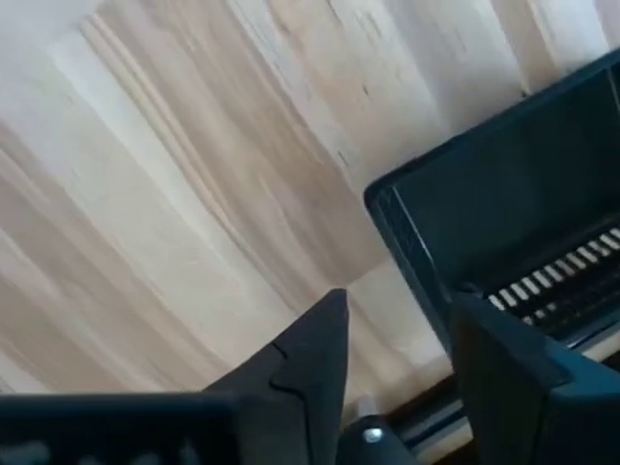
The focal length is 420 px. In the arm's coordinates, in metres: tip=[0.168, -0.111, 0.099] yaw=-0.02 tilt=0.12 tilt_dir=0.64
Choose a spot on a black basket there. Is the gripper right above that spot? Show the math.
Black basket there: pixel (579, 207)
Spot straight below the gripper: (375, 237)
Error right in the image ≈ 0.125 m
Error up in the image ≈ -0.003 m
Image right, in the arm's axes = (cos(yaw), sin(yaw)) = (cos(-0.02), sin(-0.02)) = (1.000, -0.020)
Image up, in the arm's axes = (-sin(yaw), cos(yaw)) = (0.020, 1.000)
Move = error right · image right + error up · image up = 0.125 · (1.000, -0.020) + (-0.003) · (0.020, 1.000) = (0.125, -0.005) m
Target = tip + move = (0.168, -0.111) + (0.125, -0.005) = (0.293, -0.116) m
Length of the move = √(0.125² + (-0.005)²) = 0.125 m
Lined up (within 0.02 m)? 0.125 ≥ 0.02, so no
